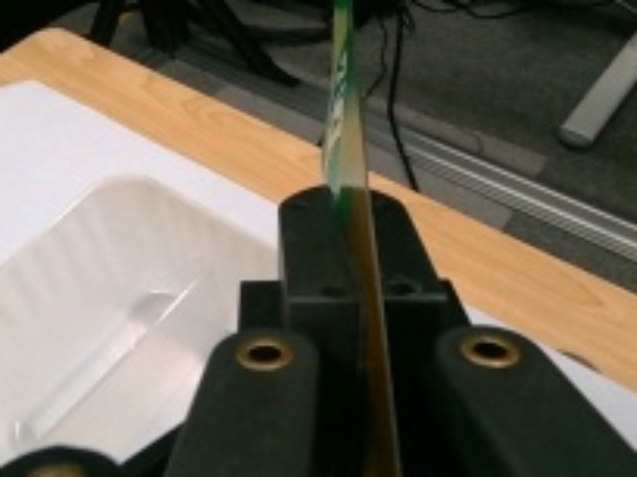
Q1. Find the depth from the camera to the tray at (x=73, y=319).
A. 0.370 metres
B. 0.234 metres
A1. A

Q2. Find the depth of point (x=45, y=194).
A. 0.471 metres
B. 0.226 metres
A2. A

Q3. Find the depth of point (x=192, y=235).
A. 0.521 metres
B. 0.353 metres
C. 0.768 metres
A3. B

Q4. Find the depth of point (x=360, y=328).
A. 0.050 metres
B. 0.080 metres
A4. B

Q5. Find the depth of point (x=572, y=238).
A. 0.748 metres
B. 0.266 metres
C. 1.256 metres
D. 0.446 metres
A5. C

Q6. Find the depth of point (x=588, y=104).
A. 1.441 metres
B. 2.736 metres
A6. A

